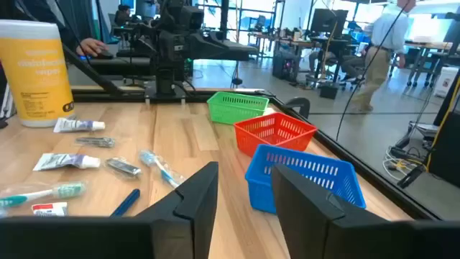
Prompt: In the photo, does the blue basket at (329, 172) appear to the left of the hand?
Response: no

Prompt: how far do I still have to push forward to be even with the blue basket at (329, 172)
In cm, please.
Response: 23.1

